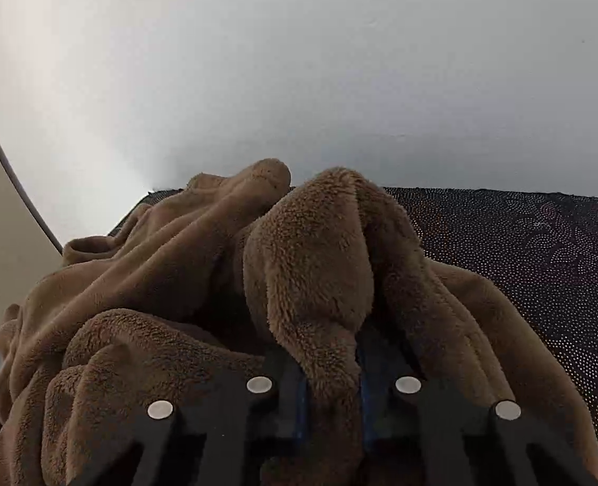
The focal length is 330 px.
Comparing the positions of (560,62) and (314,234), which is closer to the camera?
(314,234)

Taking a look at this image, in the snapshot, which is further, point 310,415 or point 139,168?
point 139,168

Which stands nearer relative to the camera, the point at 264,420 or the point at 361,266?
the point at 264,420

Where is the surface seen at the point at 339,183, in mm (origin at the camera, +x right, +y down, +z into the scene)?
(12, -19, 99)

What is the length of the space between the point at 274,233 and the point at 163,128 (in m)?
0.377

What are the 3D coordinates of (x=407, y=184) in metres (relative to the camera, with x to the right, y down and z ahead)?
(0.123, -0.066, 0.348)

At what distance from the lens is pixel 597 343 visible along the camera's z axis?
0.507 feet

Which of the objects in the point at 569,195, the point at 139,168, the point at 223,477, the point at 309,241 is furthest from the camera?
the point at 139,168

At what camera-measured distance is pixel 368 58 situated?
259 mm

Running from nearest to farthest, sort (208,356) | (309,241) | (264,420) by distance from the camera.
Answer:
(264,420) → (309,241) → (208,356)

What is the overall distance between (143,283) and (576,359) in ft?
0.948

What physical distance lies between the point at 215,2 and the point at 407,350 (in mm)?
339

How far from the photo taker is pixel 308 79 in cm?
29.2

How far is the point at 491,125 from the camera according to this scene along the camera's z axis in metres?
0.261

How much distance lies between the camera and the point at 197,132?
0.380m

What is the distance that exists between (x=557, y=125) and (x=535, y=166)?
55mm

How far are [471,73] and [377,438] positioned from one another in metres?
0.299

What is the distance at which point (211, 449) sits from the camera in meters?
0.055

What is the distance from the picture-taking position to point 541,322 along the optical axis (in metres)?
0.188

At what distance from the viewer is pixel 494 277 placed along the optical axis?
23.1 cm

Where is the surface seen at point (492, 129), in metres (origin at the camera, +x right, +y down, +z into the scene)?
(0.189, -0.112, 0.263)

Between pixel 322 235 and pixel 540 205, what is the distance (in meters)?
0.311

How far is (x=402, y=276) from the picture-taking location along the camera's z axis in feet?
0.340
